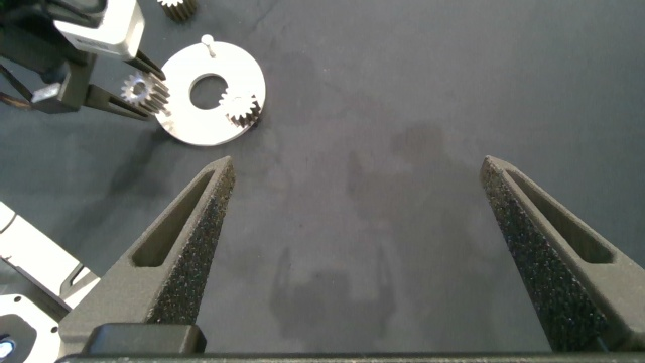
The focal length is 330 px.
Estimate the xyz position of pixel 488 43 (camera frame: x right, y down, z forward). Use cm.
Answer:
(20.9, -17.9, 42.1)

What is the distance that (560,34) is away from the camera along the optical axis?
425 millimetres

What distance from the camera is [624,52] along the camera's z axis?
0.418m

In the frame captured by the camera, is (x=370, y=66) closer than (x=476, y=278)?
No

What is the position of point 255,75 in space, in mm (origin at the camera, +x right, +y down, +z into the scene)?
(-88, -132, 403)

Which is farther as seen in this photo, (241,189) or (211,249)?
(241,189)

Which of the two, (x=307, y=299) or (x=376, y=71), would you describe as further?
(x=376, y=71)

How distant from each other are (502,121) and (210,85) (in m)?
0.362

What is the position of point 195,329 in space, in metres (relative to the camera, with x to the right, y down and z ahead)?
(-0.027, 0.030, 0.066)

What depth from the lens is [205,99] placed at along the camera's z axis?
40.3 centimetres

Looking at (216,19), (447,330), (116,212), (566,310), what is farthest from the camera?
(216,19)

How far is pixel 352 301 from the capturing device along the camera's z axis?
13.76 inches

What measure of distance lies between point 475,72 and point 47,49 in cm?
43.5

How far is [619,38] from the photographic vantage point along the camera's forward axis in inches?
16.66

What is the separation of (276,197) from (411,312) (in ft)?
0.633

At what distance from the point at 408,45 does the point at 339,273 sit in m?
0.297

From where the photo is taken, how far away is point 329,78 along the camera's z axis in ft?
1.344

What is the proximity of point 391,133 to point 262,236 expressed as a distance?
7.59 inches

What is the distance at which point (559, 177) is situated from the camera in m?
0.380

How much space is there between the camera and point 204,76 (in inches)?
16.02

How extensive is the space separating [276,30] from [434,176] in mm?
275

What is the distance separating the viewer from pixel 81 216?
37.2cm

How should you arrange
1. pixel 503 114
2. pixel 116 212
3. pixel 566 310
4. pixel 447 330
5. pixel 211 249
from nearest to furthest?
pixel 566 310, pixel 211 249, pixel 447 330, pixel 116 212, pixel 503 114
